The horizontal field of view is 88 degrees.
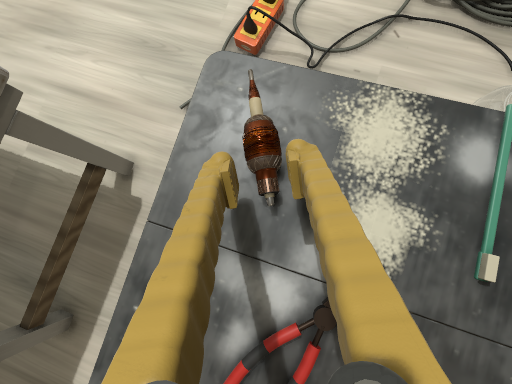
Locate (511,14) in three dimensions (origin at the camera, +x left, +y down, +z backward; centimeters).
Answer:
(-55.9, -38.8, -58.1)

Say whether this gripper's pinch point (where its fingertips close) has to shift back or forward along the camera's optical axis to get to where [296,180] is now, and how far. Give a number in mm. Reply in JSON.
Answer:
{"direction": "back", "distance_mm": 34}

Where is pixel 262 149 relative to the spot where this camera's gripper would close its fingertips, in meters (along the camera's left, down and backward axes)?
(-0.001, -0.023, -0.031)

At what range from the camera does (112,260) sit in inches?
23.76

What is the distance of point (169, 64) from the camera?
65.9cm

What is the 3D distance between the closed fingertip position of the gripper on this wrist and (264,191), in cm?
4.0

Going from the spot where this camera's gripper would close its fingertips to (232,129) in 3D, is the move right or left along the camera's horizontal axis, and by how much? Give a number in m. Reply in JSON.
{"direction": "left", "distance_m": 0.032}

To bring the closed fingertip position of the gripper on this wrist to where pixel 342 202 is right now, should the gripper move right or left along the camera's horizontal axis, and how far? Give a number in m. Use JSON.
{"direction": "right", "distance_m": 0.037}

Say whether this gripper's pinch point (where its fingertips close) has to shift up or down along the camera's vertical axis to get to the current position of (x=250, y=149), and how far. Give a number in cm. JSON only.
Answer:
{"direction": "up", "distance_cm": 2.4}

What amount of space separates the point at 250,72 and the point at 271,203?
148 millimetres

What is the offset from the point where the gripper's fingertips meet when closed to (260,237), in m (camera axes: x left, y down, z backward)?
(0.000, 0.069, -0.057)

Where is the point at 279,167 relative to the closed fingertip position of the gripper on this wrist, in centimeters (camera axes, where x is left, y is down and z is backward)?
(-2.0, -0.6, -4.7)

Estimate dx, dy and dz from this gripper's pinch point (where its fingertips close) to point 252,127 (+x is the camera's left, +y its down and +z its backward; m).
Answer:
(0.009, -0.046, -0.037)

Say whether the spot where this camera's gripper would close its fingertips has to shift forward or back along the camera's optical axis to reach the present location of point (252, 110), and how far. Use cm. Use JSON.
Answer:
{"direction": "forward", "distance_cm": 5.2}

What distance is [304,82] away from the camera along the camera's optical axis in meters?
0.309

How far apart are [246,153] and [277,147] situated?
3.2 cm

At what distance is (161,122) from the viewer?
639 millimetres

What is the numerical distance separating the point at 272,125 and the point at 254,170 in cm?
5.1

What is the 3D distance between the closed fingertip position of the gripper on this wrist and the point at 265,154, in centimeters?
3.6

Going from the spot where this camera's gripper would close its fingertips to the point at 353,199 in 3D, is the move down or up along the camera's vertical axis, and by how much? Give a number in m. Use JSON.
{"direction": "down", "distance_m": 0.027}
